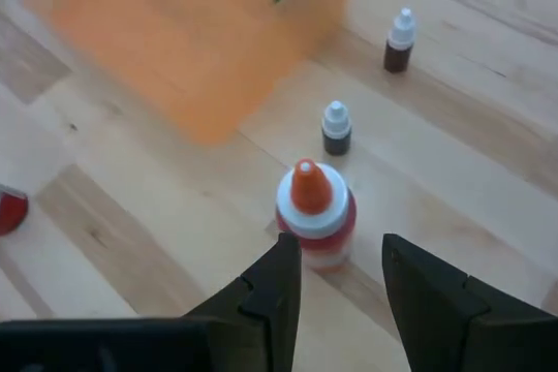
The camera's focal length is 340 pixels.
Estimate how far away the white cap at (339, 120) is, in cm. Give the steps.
True span ≈ 1.6 cm
Edges: (322, 120), (349, 120)
Apparent span = 349 - 322 = 27 px
Distance = focal length · true span / apparent span = 340 · 1.6 / 27 = 20.1 cm
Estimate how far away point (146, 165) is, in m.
0.246
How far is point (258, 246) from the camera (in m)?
0.218
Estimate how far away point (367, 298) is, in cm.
20.2
